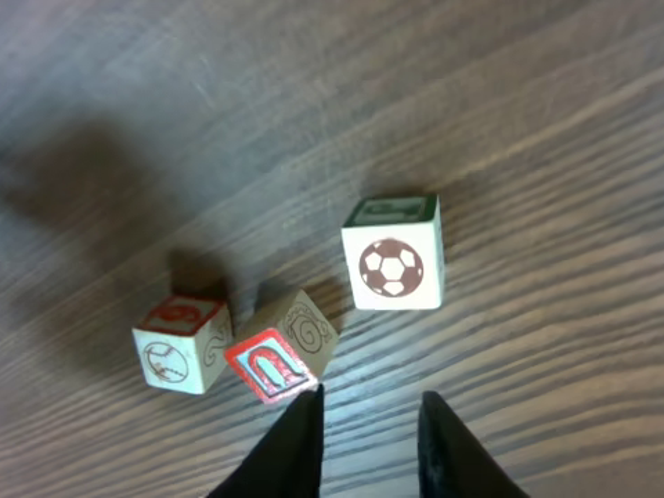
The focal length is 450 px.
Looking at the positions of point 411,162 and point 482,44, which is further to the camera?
point 411,162

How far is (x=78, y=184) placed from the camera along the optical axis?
7.96 inches

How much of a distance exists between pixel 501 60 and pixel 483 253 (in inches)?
2.63

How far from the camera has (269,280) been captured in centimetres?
19.5

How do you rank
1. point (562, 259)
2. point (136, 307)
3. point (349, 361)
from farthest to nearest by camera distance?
point (136, 307)
point (349, 361)
point (562, 259)

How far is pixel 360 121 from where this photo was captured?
0.511 ft

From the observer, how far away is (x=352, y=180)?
166 mm

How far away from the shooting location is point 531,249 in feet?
0.514

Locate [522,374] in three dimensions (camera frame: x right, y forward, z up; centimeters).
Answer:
(7.9, 17.9, -5.2)

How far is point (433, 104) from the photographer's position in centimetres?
14.6

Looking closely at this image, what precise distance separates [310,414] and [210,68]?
0.428ft

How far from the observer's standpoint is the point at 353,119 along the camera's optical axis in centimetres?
15.6

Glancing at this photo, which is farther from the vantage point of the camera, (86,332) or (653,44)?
(86,332)

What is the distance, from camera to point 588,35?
0.411 feet

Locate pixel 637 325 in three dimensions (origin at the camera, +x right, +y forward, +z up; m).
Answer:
(0.114, 0.157, -0.029)

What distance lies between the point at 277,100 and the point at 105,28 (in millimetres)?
68

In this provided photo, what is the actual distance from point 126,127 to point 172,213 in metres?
0.037
